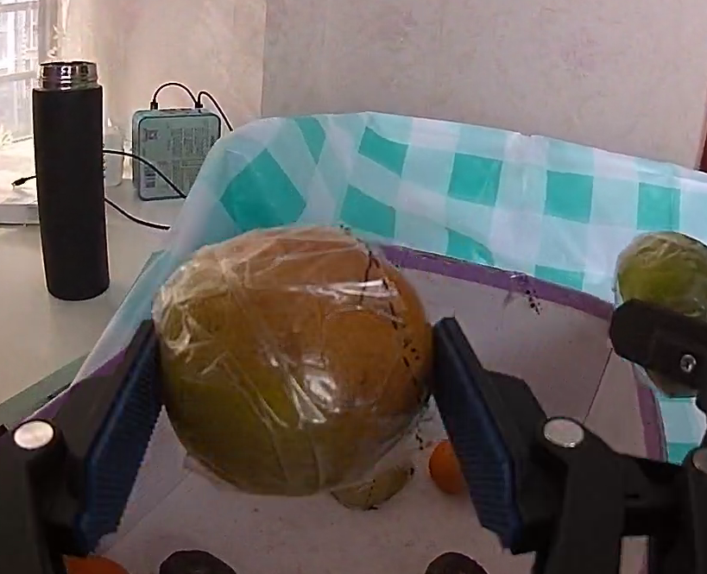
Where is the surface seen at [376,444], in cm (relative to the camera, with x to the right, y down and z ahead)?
(0.5, 3.2, 10.4)

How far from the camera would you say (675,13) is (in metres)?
0.738

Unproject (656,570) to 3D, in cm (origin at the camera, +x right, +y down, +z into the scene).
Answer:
(4.7, 4.6, 6.4)

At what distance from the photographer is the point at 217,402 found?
9.5 centimetres

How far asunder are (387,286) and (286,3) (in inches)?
34.78

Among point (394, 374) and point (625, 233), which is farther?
point (625, 233)

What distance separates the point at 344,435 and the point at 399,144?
55.7 cm

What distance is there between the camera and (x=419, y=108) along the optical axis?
1006 millimetres

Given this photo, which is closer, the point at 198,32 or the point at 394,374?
the point at 394,374

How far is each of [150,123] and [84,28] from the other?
489 mm

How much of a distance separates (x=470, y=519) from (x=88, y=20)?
111.2 cm

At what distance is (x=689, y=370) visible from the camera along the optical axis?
123mm

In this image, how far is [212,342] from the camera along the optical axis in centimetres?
9.6

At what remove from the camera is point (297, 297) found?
0.327 feet

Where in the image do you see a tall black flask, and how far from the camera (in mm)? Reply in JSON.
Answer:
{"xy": [71, 183], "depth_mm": 411}

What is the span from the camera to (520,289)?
1.210 feet

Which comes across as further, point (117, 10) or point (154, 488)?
point (117, 10)

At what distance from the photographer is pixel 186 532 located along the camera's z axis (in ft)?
0.936
